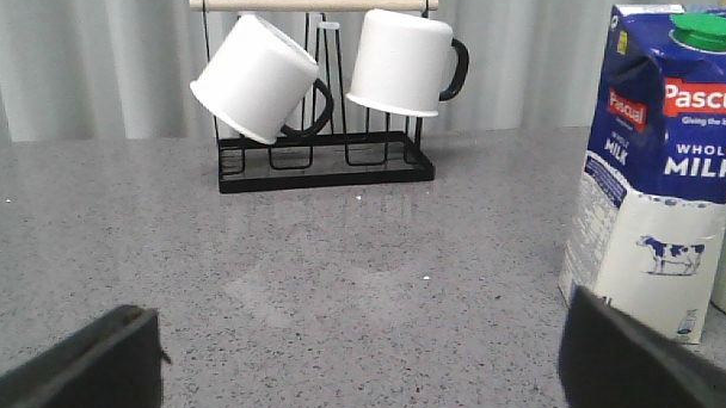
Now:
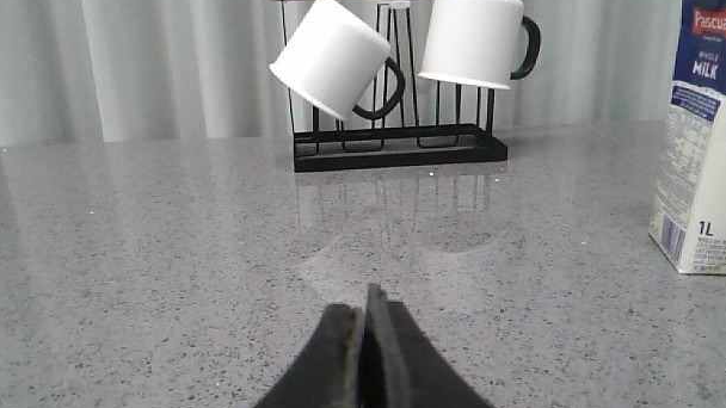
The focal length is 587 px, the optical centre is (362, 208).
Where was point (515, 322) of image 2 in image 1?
[425, 407]
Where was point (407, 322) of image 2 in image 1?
on the gripper
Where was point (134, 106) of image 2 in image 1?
[43, 103]
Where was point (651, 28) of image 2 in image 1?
[579, 38]
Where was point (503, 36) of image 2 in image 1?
[430, 65]
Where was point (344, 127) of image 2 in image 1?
hidden
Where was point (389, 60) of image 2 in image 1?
[318, 81]
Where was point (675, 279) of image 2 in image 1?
hidden
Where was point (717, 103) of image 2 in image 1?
[623, 191]
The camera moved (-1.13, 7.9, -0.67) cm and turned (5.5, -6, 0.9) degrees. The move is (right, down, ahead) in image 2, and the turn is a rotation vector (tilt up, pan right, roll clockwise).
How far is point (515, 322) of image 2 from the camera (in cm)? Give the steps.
Same point in image 1: (425, 407)
Lens distortion: small
Without the rotation = (425, 407) rotated by (-5.5, 6, -0.9) degrees = (496, 475)
Disparity in y = 475 - 322 = 153 px
Pixels from centre = 475 - 208 = 267 px
Depth = (focal length * move down - pixels from centre * move ahead) / disparity = (587 * 7.9 - 267 * (-0.67)) / 153 = (4637.3 - (-178.89)) / 153 = 4816.19 / 153 = 31.5 cm
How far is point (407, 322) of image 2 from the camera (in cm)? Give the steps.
Same point in image 1: it moves with the camera, so can't triangulate
Depth by eye ~ 9.8 cm
